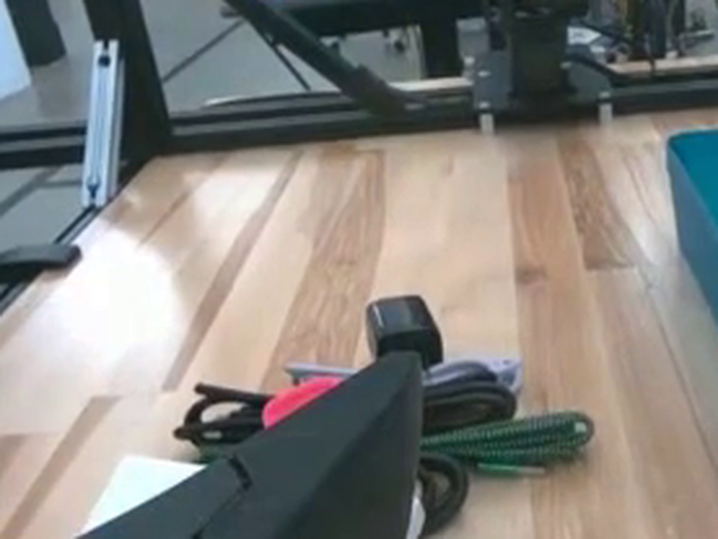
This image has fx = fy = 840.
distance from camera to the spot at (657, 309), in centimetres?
44.6
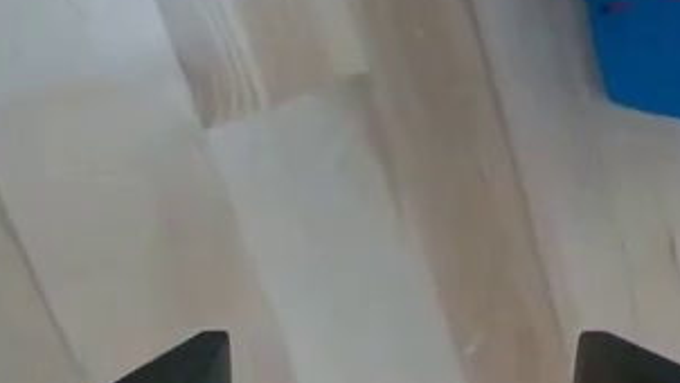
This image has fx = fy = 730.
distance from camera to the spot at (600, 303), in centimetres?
21.9
